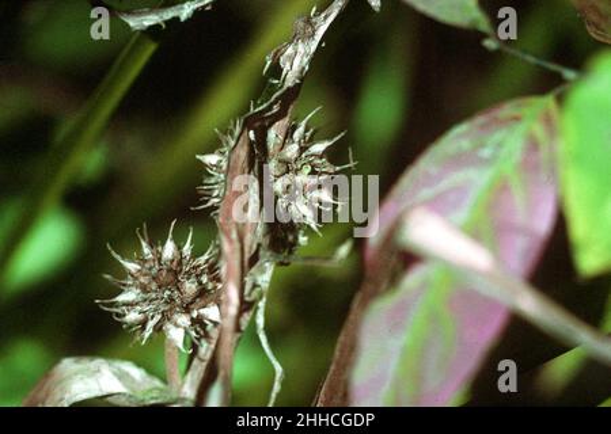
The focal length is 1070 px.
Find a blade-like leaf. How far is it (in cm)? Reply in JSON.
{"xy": [431, 296], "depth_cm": 10.4}
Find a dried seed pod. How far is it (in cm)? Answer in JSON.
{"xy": [167, 290], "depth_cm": 12.6}
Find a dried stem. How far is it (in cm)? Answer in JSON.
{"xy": [269, 351], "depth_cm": 12.0}
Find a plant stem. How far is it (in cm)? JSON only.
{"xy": [173, 366], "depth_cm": 12.3}
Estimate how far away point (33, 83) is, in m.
0.162
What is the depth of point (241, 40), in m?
0.153
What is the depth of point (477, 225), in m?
0.104
